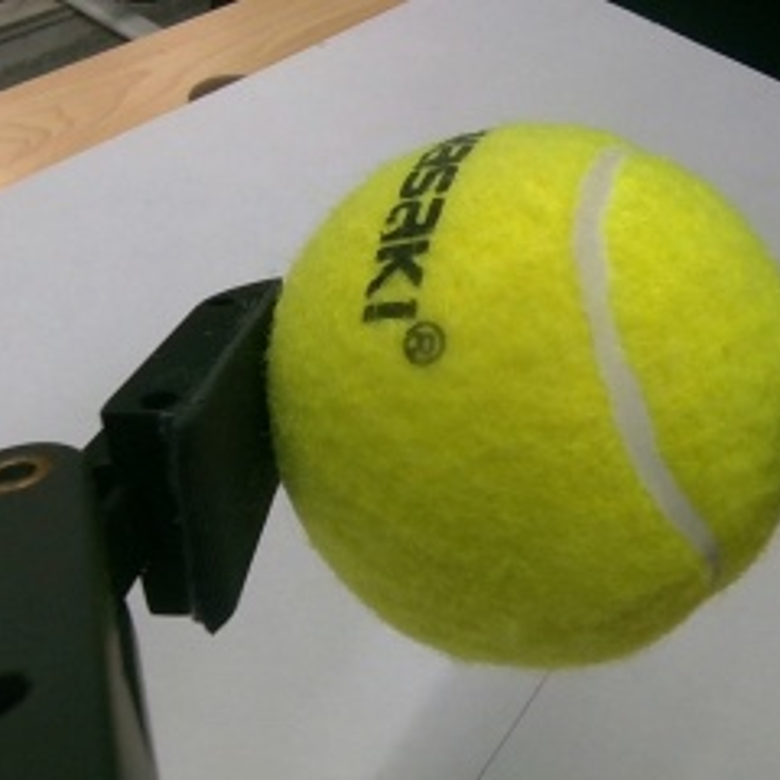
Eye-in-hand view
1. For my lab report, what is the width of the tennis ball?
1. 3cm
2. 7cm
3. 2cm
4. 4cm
2
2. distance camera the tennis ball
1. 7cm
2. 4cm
1
